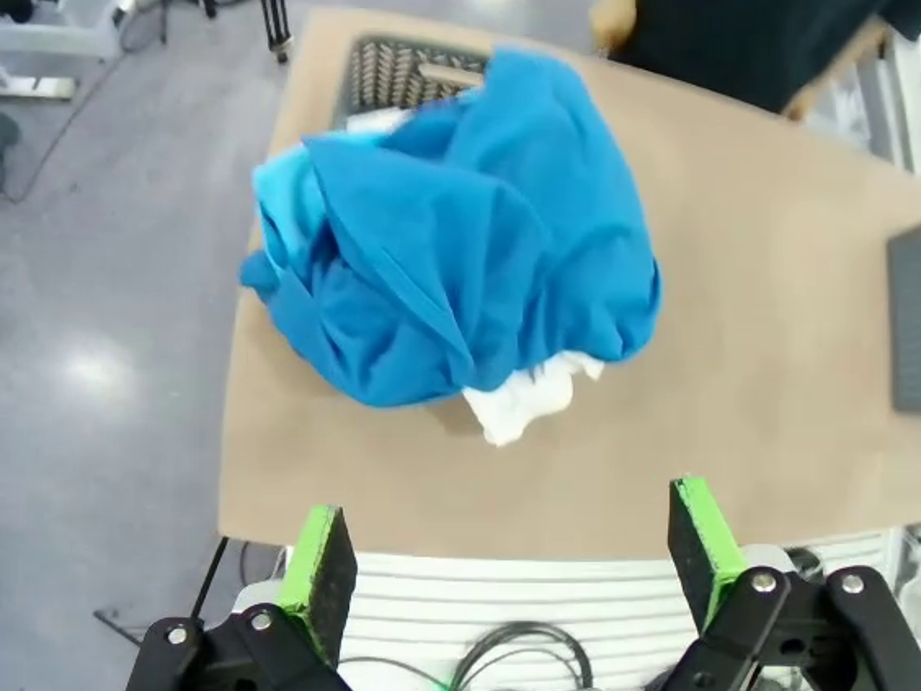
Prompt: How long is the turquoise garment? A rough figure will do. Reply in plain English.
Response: The longest side of the turquoise garment is approximately 29 cm.

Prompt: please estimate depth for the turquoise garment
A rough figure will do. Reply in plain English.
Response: Relative to the camera, the turquoise garment sits at a depth of 32 cm.

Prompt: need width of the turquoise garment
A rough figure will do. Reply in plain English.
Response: Measured across, the turquoise garment comes to 20 cm.

